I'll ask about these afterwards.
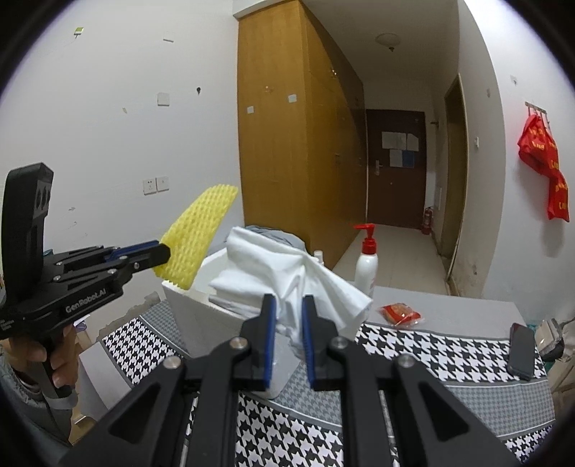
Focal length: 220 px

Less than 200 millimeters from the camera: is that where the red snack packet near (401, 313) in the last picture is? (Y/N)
N
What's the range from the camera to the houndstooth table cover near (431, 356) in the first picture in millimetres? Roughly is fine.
292 millimeters
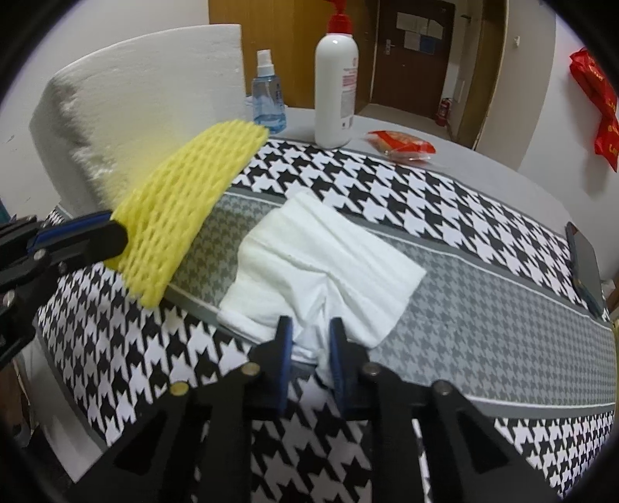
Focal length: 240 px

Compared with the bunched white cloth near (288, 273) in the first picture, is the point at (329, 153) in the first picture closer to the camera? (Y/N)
N
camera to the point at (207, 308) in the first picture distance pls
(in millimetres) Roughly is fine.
230 millimeters
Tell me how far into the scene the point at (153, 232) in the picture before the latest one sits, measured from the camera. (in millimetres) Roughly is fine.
1090 millimeters
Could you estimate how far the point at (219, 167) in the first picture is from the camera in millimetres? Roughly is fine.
1456 millimeters
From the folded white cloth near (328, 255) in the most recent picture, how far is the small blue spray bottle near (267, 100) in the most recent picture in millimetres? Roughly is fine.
263 millimeters
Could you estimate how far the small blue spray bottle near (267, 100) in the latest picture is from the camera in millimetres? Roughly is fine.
266 millimeters
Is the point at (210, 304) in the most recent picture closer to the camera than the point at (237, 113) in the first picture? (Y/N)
Y
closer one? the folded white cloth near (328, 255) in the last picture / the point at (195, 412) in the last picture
The point at (195, 412) in the last picture
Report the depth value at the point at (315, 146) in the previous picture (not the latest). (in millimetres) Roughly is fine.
1454 millimeters
